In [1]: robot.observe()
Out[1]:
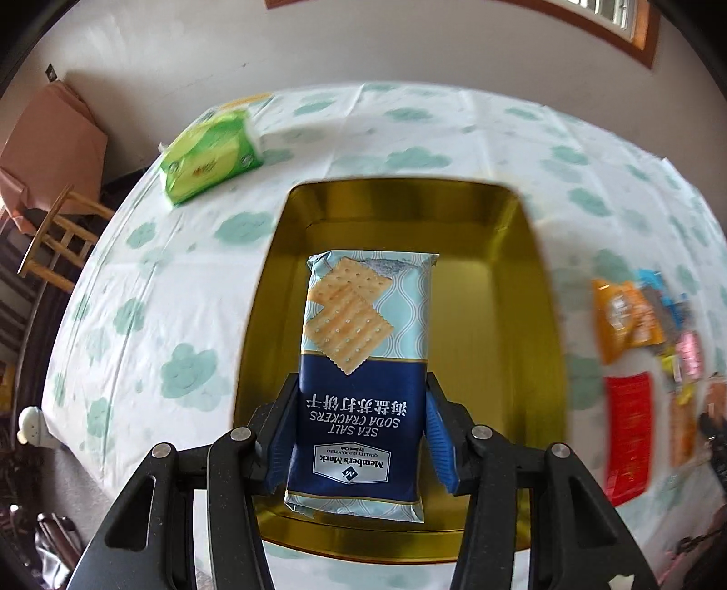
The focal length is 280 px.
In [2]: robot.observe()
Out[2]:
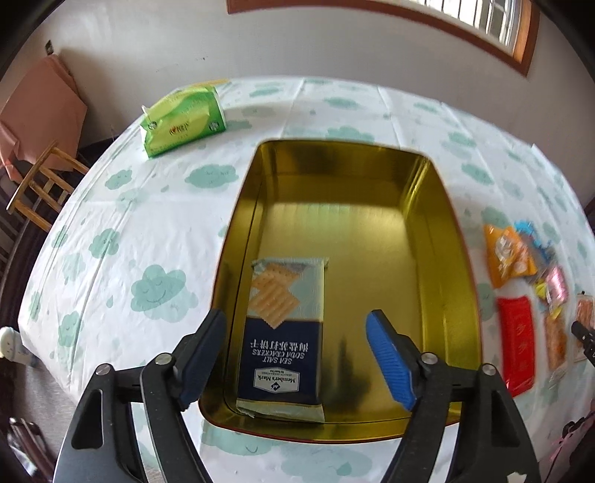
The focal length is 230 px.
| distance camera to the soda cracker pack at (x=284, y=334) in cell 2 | 15 cm |
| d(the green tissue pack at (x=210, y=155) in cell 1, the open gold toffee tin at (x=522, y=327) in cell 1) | 36 cm |
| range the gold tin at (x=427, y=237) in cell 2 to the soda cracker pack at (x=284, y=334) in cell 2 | 16 cm |
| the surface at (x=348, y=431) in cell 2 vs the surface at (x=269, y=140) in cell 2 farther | the surface at (x=269, y=140) in cell 2 |
